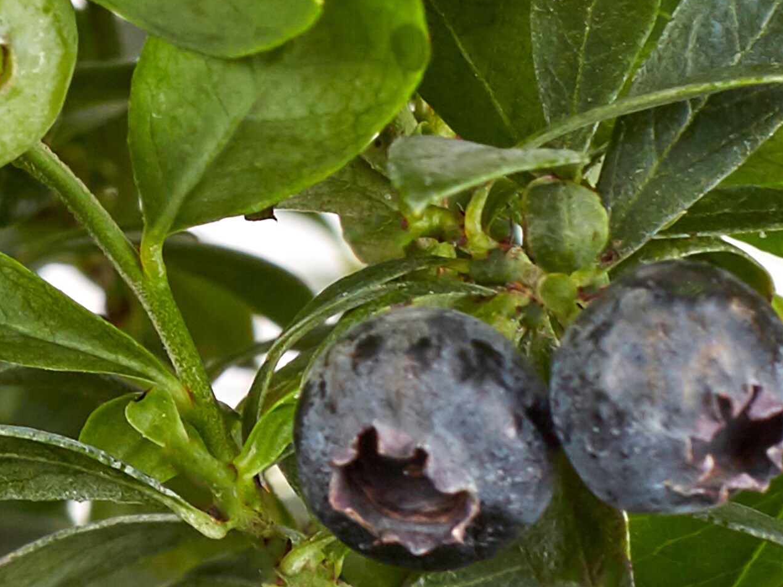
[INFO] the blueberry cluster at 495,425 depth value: 11.8 centimetres
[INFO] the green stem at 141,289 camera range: 13.2 centimetres
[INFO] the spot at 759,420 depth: 11.7 centimetres
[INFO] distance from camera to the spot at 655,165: 12.5 centimetres
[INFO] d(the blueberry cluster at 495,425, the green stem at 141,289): 2.3 centimetres
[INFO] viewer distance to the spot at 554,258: 12.5 centimetres
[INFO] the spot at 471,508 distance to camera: 11.8 centimetres
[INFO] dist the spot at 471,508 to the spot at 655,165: 2.0 centimetres
